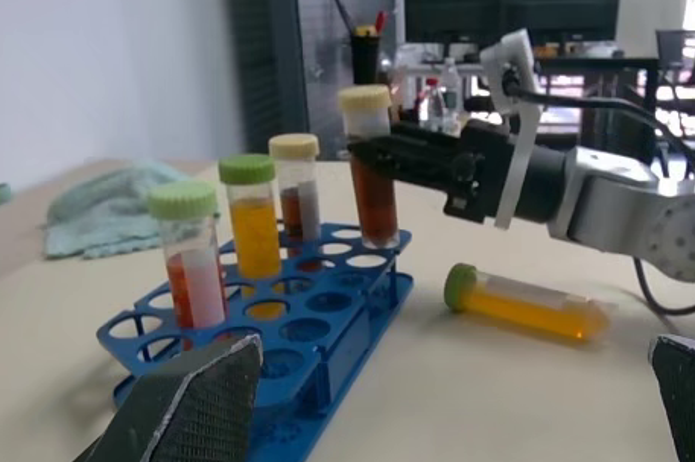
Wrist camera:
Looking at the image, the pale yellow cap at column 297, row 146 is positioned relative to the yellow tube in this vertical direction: up.
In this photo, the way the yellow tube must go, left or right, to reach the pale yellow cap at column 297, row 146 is left.
